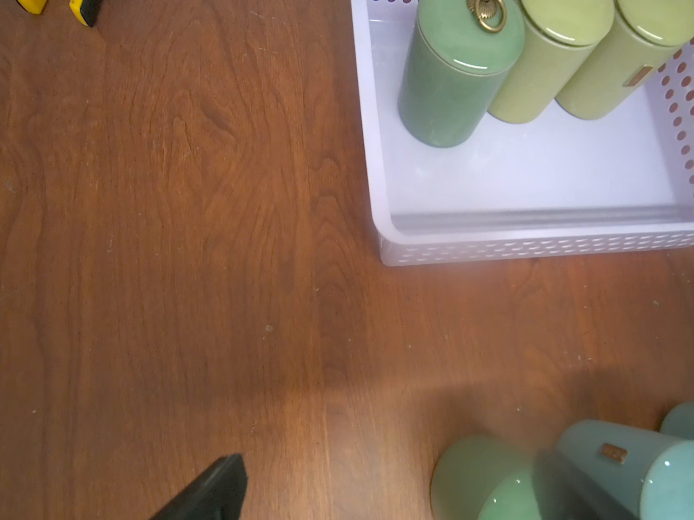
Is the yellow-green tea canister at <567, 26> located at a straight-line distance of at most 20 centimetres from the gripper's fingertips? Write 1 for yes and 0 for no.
0
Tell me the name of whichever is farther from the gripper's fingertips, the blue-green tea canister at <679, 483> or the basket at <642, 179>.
The basket.
